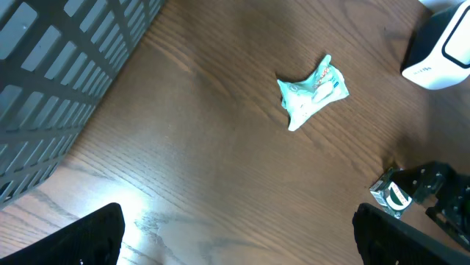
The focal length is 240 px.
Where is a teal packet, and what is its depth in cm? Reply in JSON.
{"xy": [307, 95], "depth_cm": 36.0}
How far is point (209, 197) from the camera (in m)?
0.36
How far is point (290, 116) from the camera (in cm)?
37.5
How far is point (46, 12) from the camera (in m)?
0.12
